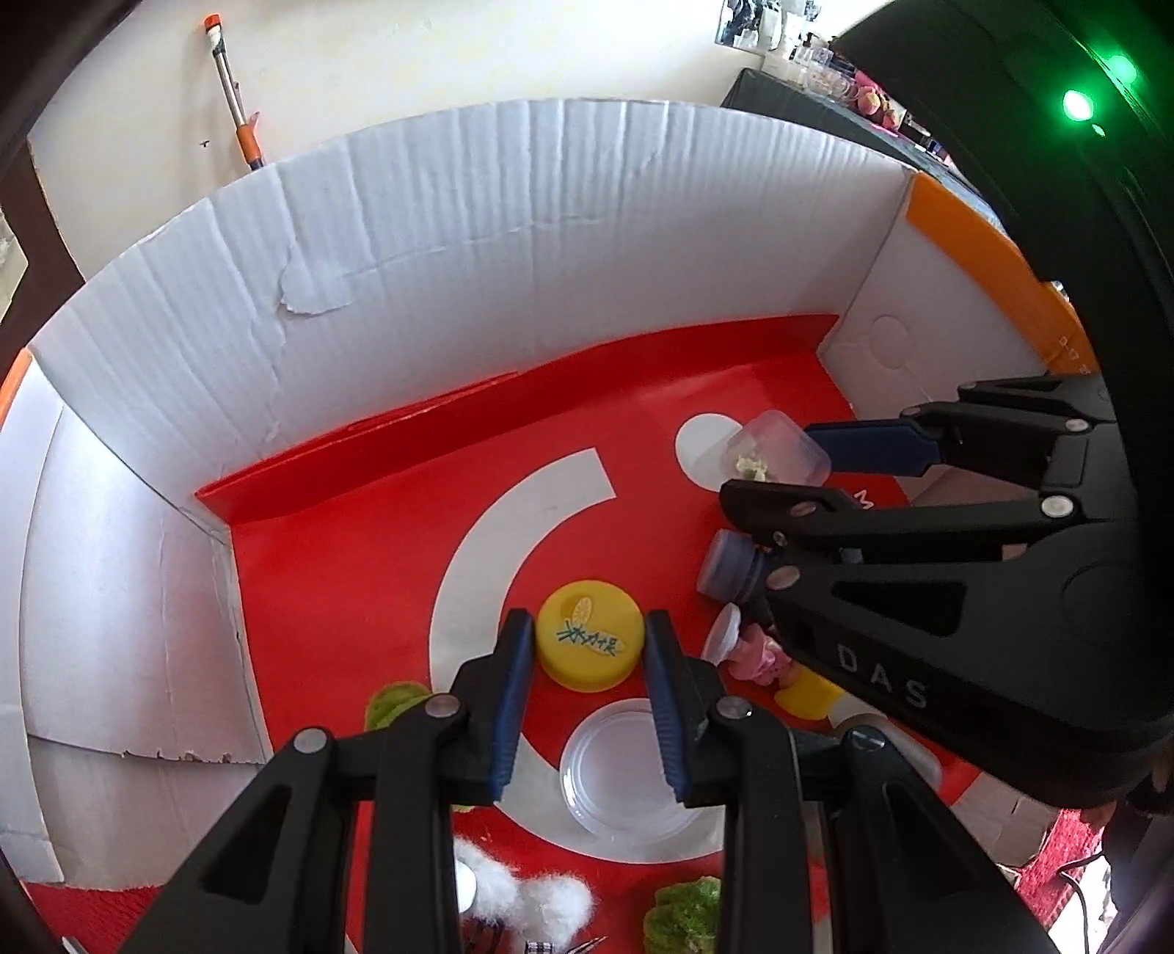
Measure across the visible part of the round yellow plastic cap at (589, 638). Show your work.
True size: about 3.1 cm
Edges: (586, 579), (593, 693)
Size in the image = sqrt((593 - 586)^2 + (693 - 579)^2) = 114 px
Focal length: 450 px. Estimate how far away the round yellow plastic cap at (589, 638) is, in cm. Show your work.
Distance = focal length * true size / size in the image = 450 * 3.1 / 114 = 12.2 cm
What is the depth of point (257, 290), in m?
0.08
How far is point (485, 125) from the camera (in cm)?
7.2
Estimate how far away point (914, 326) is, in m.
0.14
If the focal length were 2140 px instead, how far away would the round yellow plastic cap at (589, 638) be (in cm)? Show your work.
Distance = focal length * true size / size in the image = 2140 * 3.1 / 114 = 58.2 cm
